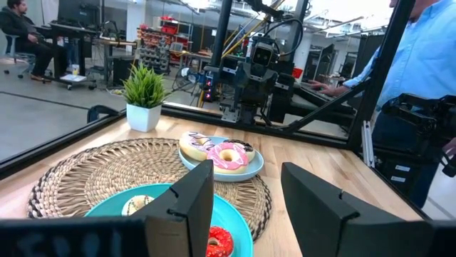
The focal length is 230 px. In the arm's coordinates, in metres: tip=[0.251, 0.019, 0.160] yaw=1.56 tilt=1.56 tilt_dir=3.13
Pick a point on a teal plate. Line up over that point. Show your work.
Teal plate: pixel (229, 220)
Spot straight below the gripper: below the image
Error right in the image ≈ 0.017 m
Error up in the image ≈ 0.164 m
Image right, in the arm's axes = (cos(yaw), sin(yaw)) = (cos(1.56), sin(1.56)) = (0.011, 1.000)
Image up, in the arm's axes = (-sin(yaw), cos(yaw)) = (-1.000, 0.011)
Move = error right * image right + error up * image up = 0.017 * (0.011, 1.000) + 0.164 * (-1.000, 0.011) = (-0.164, 0.019) m
New position = tip + move = (0.251, 0.019) + (-0.164, 0.019) = (0.087, 0.038) m
Length of the move = sqrt((-0.164)^2 + 0.019^2) = 0.165 m
Lined up already (within 0.02 m)? 0.165 >= 0.02, so no
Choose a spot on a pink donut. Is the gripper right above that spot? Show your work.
Pink donut: pixel (226, 153)
Spot straight below the gripper: below the image
Error right in the image ≈ 0.007 m
Error up in the image ≈ 0.335 m
Image right, in the arm's axes = (cos(yaw), sin(yaw)) = (cos(1.56), sin(1.56)) = (0.011, 1.000)
Image up, in the arm's axes = (-sin(yaw), cos(yaw)) = (-1.000, 0.011)
Move = error right * image right + error up * image up = 0.007 * (0.011, 1.000) + 0.335 * (-1.000, 0.011) = (-0.335, 0.011) m
New position = tip + move = (0.251, 0.019) + (-0.335, 0.011) = (-0.084, 0.030) m
Length of the move = sqrt((-0.335)^2 + 0.011^2) = 0.335 m
Lined up (within 0.02 m)? 0.335 >= 0.02, so no
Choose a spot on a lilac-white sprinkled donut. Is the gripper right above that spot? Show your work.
Lilac-white sprinkled donut: pixel (195, 143)
Spot straight below the gripper: below the image
Error right in the image ≈ -0.063 m
Error up in the image ≈ 0.380 m
Image right, in the arm's axes = (cos(yaw), sin(yaw)) = (cos(1.56), sin(1.56)) = (0.011, 1.000)
Image up, in the arm's axes = (-sin(yaw), cos(yaw)) = (-1.000, 0.011)
Move = error right * image right + error up * image up = -0.063 * (0.011, 1.000) + 0.380 * (-1.000, 0.011) = (-0.381, -0.059) m
New position = tip + move = (0.251, 0.019) + (-0.381, -0.059) = (-0.130, -0.040) m
Length of the move = sqrt((-0.381)^2 + (-0.059)^2) = 0.386 m
Lined up (within 0.02 m)? 0.386 >= 0.02, so no
